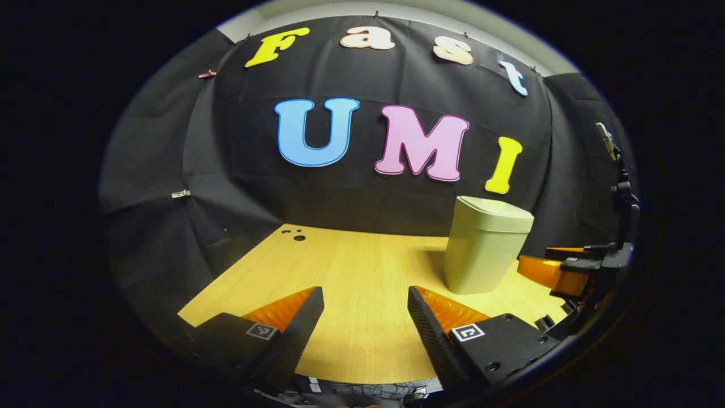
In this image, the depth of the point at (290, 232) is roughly 0.798 meters.
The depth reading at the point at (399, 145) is 0.638 meters.
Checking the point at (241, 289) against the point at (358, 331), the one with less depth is the point at (358, 331).
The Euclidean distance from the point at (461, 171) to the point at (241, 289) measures 0.895 meters.
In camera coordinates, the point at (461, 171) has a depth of 0.646 meters.
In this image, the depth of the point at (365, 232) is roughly 0.845 meters.
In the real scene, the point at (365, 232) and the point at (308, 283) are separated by 0.428 meters, point to point.
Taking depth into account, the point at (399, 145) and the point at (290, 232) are 0.643 meters apart.
